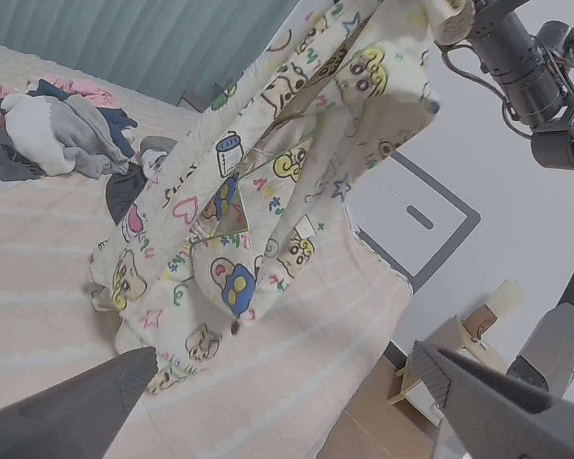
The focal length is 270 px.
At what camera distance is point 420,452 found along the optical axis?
0.909 m

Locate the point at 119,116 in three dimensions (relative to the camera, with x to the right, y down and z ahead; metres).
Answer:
(-0.375, -0.249, 0.523)

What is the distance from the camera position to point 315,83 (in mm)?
196

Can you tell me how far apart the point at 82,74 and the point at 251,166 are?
3.930 feet

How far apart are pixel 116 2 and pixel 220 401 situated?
1.644 m

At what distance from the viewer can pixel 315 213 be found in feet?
0.827

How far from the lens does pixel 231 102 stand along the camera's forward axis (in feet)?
0.683

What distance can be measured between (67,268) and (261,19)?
76.86 inches

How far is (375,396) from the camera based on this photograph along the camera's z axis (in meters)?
1.080

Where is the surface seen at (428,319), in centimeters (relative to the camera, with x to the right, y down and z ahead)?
(70.5, 45.2, 125.1)

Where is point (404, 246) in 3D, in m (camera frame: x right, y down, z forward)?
(0.566, 0.084, 1.267)

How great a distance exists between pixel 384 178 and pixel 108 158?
1199mm

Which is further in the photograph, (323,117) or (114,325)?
(114,325)

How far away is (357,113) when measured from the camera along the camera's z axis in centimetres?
19.5

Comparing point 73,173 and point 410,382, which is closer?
point 73,173

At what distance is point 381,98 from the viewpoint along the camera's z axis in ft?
0.579

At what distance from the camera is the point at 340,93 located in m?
0.182

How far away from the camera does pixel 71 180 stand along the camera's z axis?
0.418 meters

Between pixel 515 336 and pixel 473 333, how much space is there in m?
0.258

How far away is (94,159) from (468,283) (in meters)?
1.471

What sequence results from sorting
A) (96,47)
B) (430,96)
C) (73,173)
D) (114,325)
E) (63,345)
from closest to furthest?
(430,96) → (63,345) → (114,325) → (73,173) → (96,47)

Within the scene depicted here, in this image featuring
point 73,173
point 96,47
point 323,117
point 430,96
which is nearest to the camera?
point 430,96

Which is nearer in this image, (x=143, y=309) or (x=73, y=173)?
(x=143, y=309)
